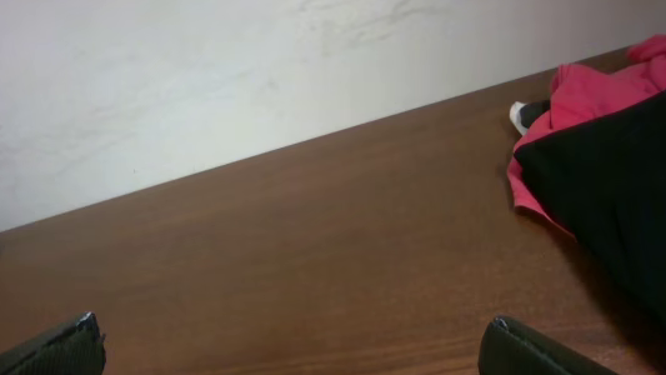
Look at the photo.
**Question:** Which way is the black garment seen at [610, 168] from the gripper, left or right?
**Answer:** right

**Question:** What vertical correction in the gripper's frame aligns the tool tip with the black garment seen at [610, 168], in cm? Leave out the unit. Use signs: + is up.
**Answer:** -4.5

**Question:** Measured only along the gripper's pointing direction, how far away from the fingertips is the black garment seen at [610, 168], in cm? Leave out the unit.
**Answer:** 21.8

